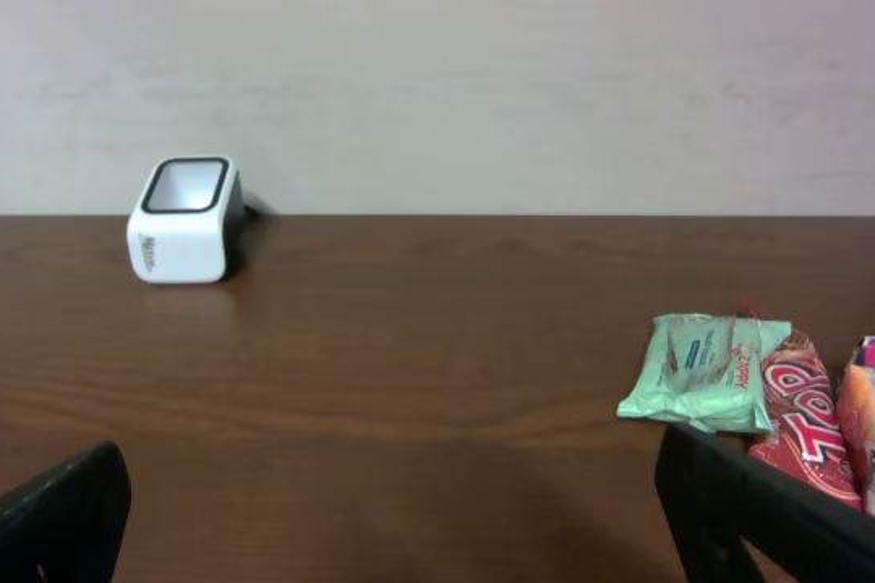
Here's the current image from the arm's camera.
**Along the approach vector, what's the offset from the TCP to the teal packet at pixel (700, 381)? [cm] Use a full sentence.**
The gripper's remaining advance to be level with the teal packet at pixel (700, 381) is 20 centimeters.

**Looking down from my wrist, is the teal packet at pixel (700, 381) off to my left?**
no

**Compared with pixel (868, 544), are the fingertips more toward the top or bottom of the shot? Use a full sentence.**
The fingertips are closer to the top edge than pixel (868, 544).

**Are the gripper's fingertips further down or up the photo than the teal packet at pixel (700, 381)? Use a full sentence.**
In the photo, the gripper's fingertips appear further down.

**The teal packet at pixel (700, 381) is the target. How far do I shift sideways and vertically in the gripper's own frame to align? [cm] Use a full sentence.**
To center the teal packet at pixel (700, 381) on the tool axis, the gripper moves 19 centimeters right and 11 centimeters down.

